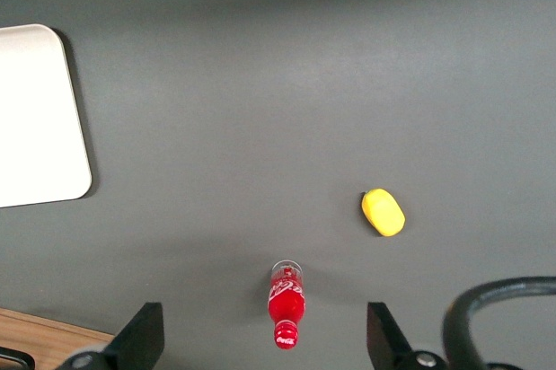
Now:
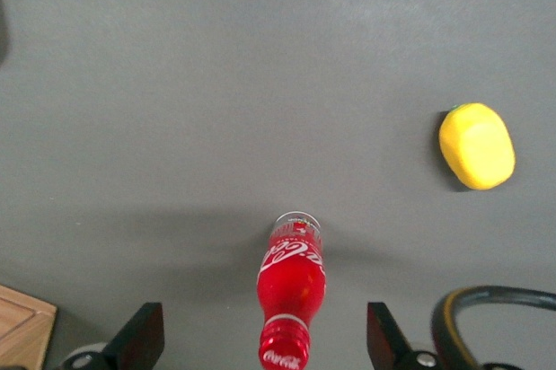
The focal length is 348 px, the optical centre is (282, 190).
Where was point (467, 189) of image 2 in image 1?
[381, 236]
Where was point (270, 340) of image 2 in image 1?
[279, 332]
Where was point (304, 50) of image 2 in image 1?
[278, 167]
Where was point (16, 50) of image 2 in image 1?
[107, 184]
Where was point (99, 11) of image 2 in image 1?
[156, 157]
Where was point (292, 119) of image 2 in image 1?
[275, 206]
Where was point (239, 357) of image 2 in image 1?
[258, 357]
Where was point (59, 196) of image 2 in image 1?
[136, 266]
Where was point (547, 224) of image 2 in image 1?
[434, 250]
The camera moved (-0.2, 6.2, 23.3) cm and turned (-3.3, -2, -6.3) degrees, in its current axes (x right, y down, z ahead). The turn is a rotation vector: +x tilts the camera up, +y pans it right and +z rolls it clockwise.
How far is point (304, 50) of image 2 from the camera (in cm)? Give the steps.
Match in image 1: (278, 167)
Lens distortion: small
Corrected for the turn = (278, 167) rotated by (3.3, 2, 6.3) degrees = (294, 147)
Shift in y = 147 - 50 = 97 px
Pixels from centre = 147 - 190 = -43 px
Depth = (focal length * move down - pixels from centre * move ahead) / shift = (348 * 6.2 - (-43) * 23.3) / 97 = (2157.6 - (-1001.9)) / 97 = 3159.5 / 97 = 32.6 cm
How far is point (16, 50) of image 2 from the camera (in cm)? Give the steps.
Match in image 1: (107, 184)
Lens distortion: small
Corrected for the turn = (107, 184) rotated by (3.3, 2, 6.3) degrees = (124, 146)
Shift in x = 124 - 16 = 108 px
Pixels from centre = 124 - 282 = -158 px
Depth = (focal length * move right - pixels from centre * move ahead) / shift = (348 * (-0.2) - (-158) * 23.3) / 108 = (-69.6 - (-3681.4)) / 108 = 3611.8 / 108 = 33.4 cm
